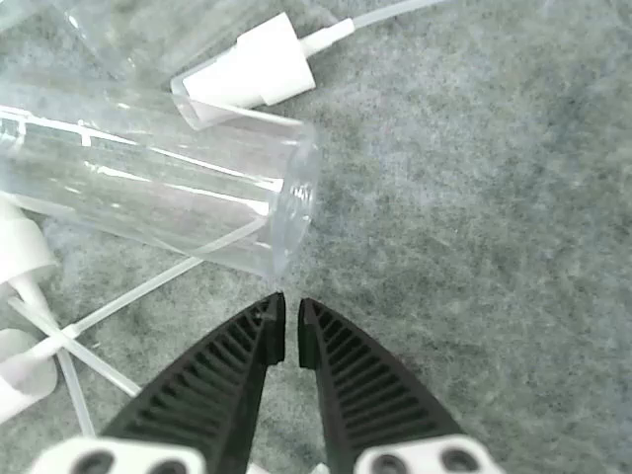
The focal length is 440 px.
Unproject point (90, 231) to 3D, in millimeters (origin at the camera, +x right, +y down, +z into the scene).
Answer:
(-91, -2, 173)

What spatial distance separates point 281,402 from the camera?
6.47 inches

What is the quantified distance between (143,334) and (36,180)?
70 mm

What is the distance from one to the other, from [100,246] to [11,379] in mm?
54

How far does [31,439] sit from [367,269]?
142mm

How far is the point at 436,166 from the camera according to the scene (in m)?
0.169

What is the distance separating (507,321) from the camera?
0.531 ft

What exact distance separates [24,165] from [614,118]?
22.2cm

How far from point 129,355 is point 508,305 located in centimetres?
14.1

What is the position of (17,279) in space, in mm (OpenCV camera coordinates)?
(-113, 16, 164)

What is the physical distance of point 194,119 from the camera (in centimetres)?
16.6

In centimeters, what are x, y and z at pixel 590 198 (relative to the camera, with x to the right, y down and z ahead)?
(9.7, -1.4, 16.5)

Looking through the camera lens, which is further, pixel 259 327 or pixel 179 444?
pixel 259 327

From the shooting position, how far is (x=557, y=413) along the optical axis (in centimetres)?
15.7

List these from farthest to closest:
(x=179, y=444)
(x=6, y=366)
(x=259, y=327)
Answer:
(x=6, y=366) > (x=259, y=327) > (x=179, y=444)

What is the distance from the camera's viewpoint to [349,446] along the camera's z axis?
0.082m

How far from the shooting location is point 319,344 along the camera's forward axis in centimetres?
11.4

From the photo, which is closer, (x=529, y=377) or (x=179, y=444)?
(x=179, y=444)

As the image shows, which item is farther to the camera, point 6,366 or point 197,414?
point 6,366

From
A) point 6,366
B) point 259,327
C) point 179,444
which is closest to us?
point 179,444

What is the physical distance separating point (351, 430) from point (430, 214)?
0.328 ft

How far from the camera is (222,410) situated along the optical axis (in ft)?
0.293

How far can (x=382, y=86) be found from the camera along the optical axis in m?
0.173
